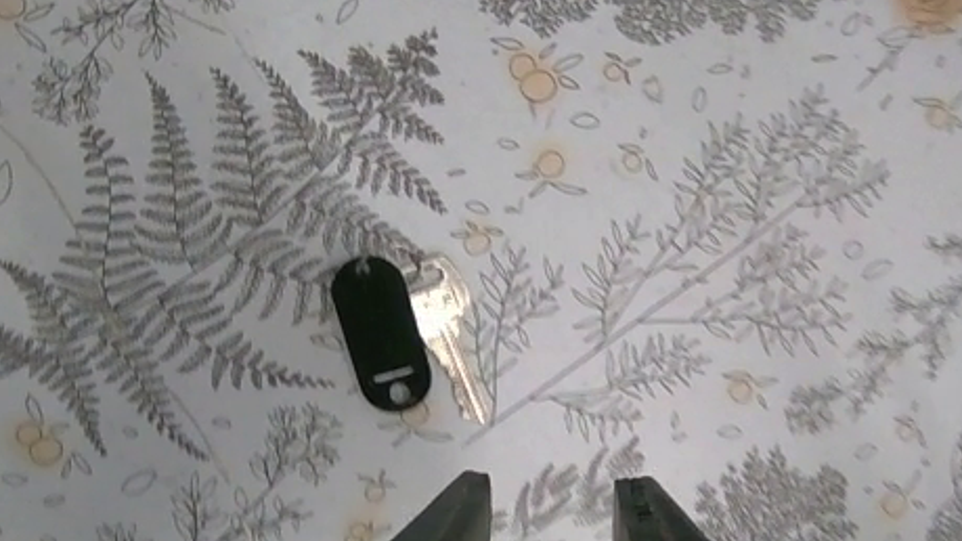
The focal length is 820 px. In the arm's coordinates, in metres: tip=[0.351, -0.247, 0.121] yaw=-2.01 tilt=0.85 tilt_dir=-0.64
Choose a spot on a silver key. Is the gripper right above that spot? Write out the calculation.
Silver key: at (439, 290)
Spot straight below the gripper: (475, 431)
Offset right in the picture ~ -0.011 m
Offset up in the picture ~ 0.043 m
Picture right, in the arm's axes = (cos(yaw), sin(yaw)) = (cos(-2.01), sin(-2.01)) = (-0.425, -0.905)
Picture up, in the arm's axes = (-sin(yaw), cos(yaw)) = (0.905, -0.425)
Move = offset right * picture right + offset up * picture up = -0.011 * (-0.425, -0.905) + 0.043 * (0.905, -0.425) = (0.044, -0.008) m
Goal = tip + move = (0.351, -0.247) + (0.044, -0.008) = (0.395, -0.255) m
Length of the move = sqrt(0.044**2 + (-0.008)**2) = 0.045 m
Lined up (within 0.02 m)? 0.045 >= 0.02, so no
